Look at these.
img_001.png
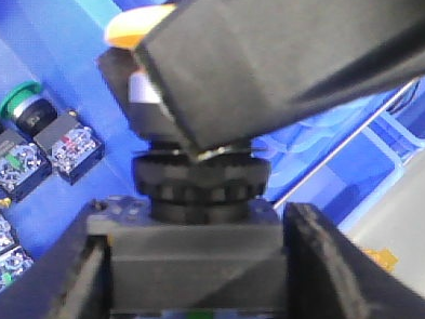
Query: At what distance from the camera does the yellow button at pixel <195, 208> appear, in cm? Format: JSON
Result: {"answer_cm": 8.7}
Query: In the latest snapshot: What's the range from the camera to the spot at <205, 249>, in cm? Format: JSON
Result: {"answer_cm": 8.6}
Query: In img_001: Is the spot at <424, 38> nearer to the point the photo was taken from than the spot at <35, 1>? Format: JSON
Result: {"answer": true}
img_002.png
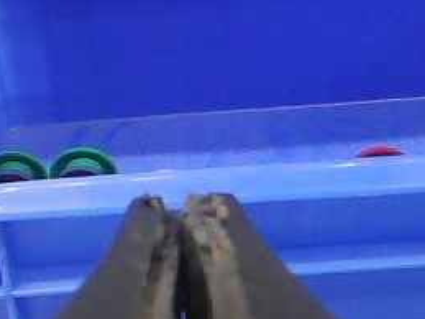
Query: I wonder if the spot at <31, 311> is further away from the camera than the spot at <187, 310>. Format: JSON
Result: {"answer": true}
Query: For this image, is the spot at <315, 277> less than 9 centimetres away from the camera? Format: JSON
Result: {"answer": false}
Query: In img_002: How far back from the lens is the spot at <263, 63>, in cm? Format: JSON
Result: {"answer_cm": 53.3}
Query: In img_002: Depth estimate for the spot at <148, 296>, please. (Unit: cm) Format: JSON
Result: {"answer_cm": 8.9}
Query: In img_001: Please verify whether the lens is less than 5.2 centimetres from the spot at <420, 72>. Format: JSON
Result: {"answer": false}
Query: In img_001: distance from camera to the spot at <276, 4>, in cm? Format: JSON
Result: {"answer_cm": 8.1}
